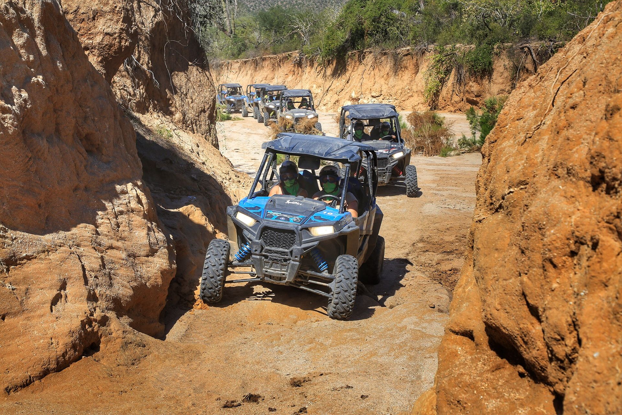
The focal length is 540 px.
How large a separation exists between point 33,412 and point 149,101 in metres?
8.35

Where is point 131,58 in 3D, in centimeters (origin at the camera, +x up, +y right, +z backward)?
(290, -350, -1045)

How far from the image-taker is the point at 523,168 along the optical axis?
2.69m

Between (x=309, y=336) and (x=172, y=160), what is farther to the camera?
(x=172, y=160)

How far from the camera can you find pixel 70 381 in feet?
13.5

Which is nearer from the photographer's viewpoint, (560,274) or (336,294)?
(560,274)

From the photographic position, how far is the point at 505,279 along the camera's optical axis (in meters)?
2.45

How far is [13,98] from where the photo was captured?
465 centimetres

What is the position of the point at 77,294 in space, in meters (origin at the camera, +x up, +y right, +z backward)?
(-0.76, -2.03, -4.68)

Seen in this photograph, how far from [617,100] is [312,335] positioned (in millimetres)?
4282

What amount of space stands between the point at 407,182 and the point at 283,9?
56220mm

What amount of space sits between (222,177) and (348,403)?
8.07 m

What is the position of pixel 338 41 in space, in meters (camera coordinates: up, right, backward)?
(12.13, 2.00, -39.09)

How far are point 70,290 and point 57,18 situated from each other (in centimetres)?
291

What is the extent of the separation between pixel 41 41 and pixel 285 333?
12.6 ft

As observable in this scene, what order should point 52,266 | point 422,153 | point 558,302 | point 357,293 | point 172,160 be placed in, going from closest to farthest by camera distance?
point 558,302 < point 52,266 < point 357,293 < point 172,160 < point 422,153

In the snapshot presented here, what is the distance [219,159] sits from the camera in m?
12.4

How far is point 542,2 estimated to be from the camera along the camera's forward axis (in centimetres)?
2780

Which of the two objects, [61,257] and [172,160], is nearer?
[61,257]

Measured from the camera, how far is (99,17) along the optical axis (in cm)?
903

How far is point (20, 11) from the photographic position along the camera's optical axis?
16.4 ft

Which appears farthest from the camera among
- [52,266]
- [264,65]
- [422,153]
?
[264,65]

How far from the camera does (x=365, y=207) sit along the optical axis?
7312mm
